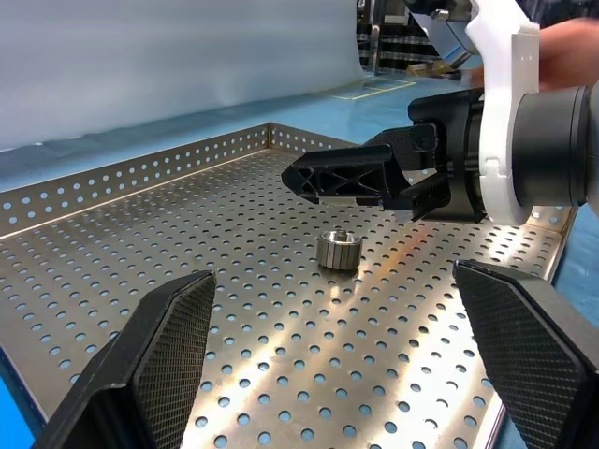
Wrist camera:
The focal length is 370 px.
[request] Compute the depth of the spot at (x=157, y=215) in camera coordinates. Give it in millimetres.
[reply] about 360 millimetres
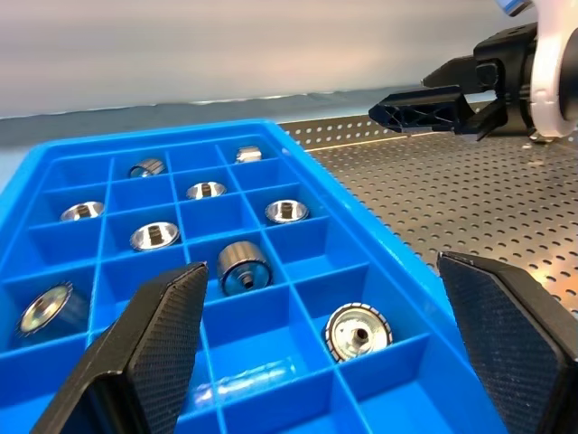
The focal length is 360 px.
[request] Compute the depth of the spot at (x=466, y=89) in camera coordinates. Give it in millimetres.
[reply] about 258 millimetres
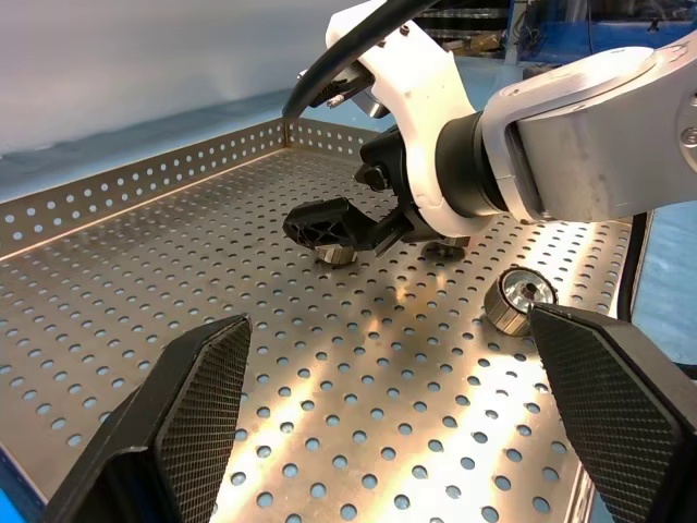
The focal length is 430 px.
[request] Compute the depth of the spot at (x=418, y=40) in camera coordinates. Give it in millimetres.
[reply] about 195 millimetres
